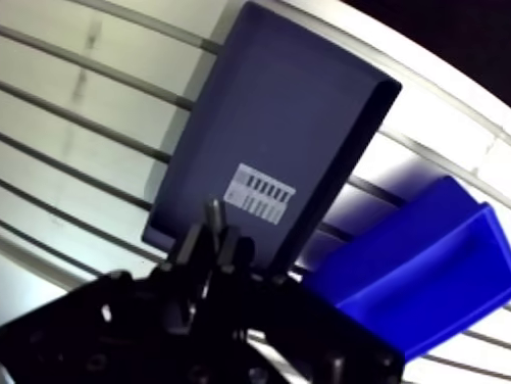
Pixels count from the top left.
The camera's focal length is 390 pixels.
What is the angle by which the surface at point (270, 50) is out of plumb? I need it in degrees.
89
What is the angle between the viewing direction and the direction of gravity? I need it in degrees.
24
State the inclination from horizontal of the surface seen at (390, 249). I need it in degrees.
89
